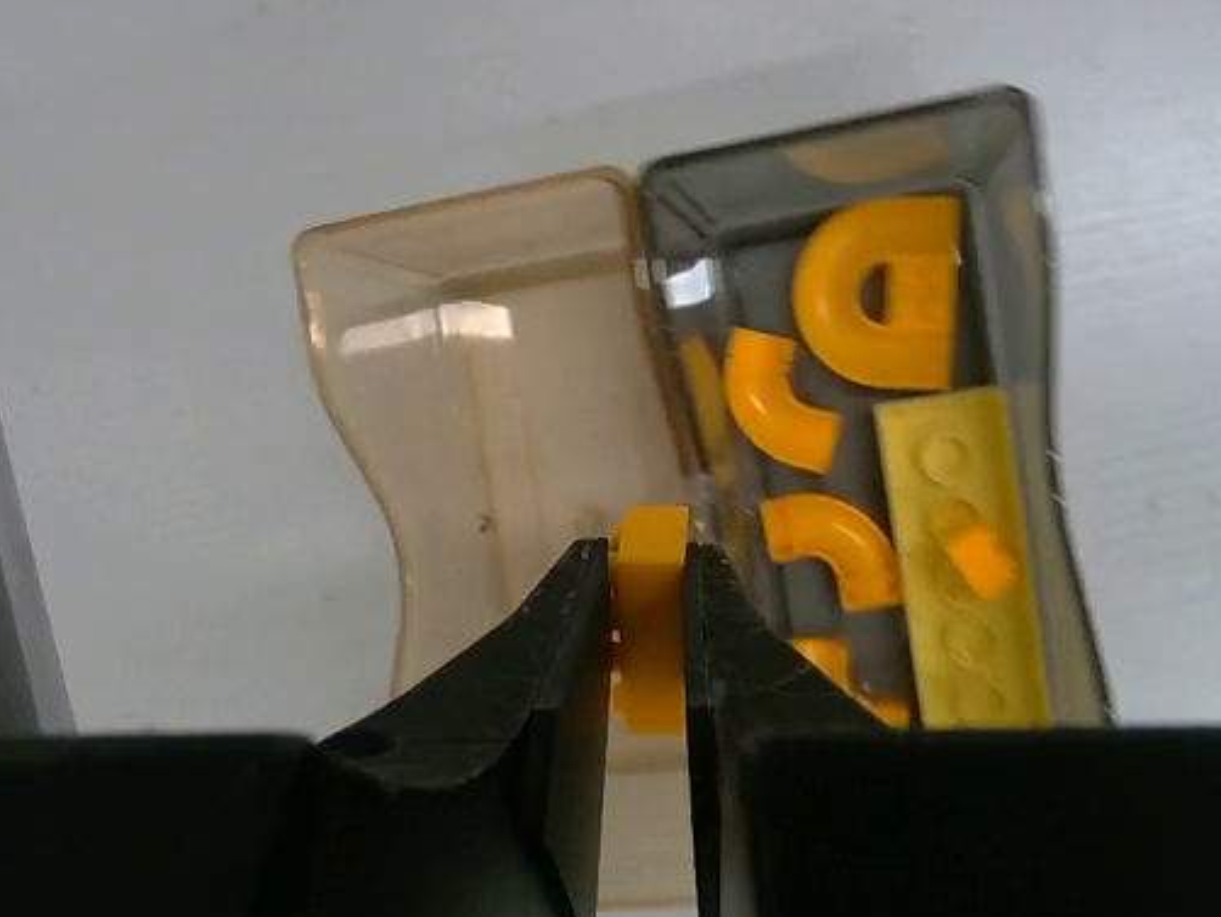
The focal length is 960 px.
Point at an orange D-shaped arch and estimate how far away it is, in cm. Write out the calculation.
Position in the image: (906, 237)
Edge pixels: (870, 385), (879, 200)
Apparent span = √((879 − 870)² + (385 − 200)²) = 185 px
True span ≈ 4.6 cm
Depth = focal length × true span ÷ apparent span = 960 × 4.6 ÷ 185 = 23.9 cm
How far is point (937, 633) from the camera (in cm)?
24.1
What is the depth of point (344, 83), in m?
0.276
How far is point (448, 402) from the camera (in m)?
0.273
